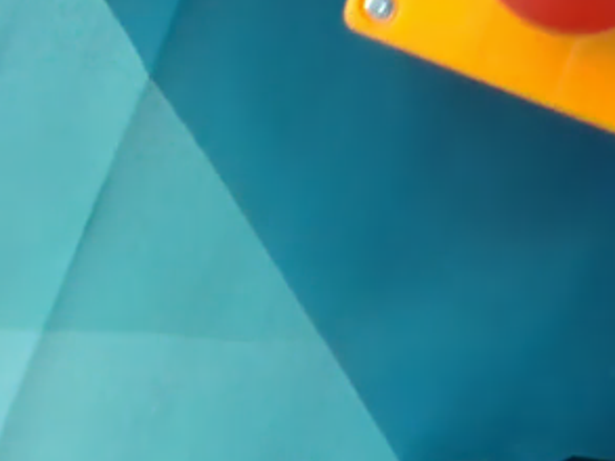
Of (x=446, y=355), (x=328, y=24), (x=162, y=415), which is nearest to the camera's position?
(x=328, y=24)

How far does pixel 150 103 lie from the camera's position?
284 millimetres

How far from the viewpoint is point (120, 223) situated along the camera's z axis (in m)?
0.30

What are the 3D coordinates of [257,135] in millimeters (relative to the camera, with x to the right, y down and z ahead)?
(-14, -28, 279)

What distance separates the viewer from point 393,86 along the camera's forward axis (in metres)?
0.27

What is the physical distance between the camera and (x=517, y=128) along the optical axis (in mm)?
263

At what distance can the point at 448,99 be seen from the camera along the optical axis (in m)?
0.27

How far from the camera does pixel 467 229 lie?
0.899ft

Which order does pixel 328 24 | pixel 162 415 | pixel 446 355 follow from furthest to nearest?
pixel 162 415, pixel 446 355, pixel 328 24

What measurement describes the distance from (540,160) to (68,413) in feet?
0.56

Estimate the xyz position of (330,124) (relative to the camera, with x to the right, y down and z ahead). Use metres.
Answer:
(0.007, -0.030, 0.274)

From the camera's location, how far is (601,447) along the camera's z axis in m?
0.28

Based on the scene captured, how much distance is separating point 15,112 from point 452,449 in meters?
0.17

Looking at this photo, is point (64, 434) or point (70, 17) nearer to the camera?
point (70, 17)

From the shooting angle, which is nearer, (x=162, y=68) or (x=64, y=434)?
(x=162, y=68)

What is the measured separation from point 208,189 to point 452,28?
112mm

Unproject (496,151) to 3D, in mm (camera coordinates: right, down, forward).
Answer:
(54, -23, 266)

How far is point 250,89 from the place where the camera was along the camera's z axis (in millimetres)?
276

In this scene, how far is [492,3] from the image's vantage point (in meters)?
0.19

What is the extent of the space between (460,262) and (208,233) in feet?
0.25

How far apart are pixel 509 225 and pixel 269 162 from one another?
72 millimetres

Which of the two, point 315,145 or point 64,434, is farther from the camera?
point 64,434

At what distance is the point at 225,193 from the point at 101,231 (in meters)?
0.04
